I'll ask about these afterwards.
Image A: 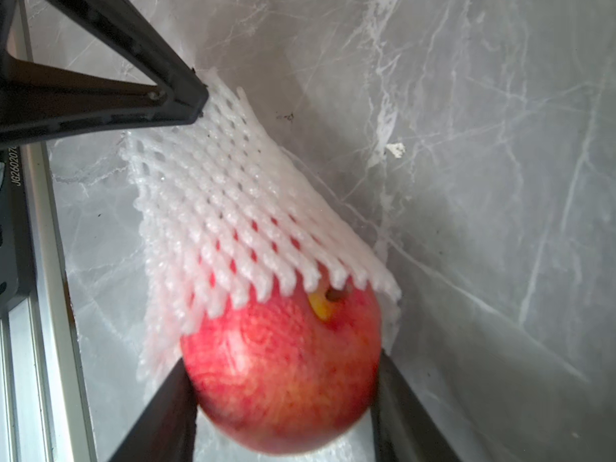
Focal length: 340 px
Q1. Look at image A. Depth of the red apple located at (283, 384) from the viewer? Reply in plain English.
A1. Approximately 8.0 cm.

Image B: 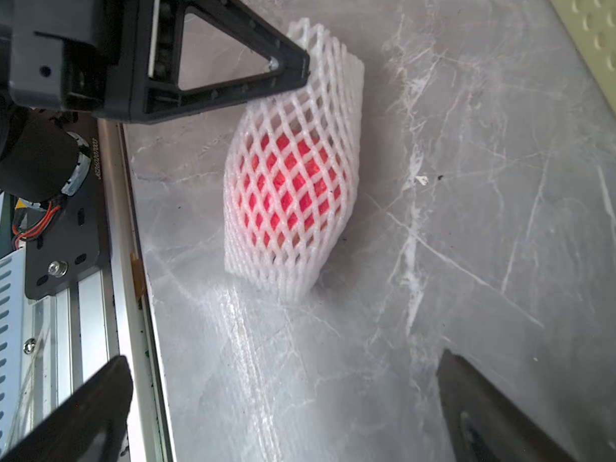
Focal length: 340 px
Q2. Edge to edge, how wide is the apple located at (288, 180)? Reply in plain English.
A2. Close to 6.9 cm.

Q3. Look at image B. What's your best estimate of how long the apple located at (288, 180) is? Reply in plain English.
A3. It measures roughly 13.1 cm.

